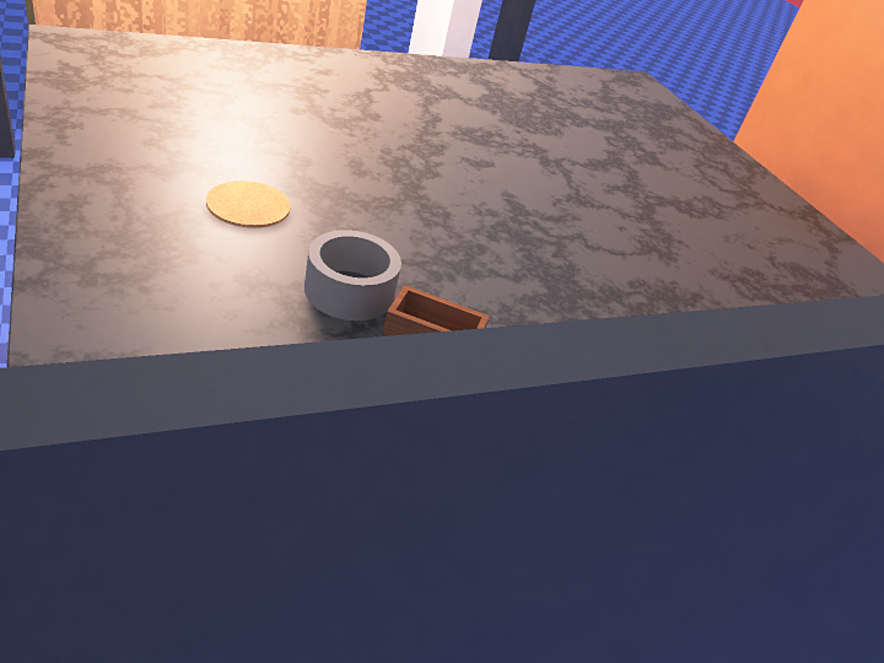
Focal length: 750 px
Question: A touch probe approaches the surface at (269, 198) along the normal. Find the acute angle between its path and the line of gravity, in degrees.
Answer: 0 degrees

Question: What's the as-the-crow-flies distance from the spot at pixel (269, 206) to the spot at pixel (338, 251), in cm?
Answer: 14.2 centimetres

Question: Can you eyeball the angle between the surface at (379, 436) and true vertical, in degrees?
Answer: 0 degrees

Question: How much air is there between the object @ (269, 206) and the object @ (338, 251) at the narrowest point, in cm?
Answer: 9.6 centimetres

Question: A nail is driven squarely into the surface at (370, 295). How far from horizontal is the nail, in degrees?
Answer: 0 degrees

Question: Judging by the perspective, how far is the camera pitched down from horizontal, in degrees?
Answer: 39 degrees

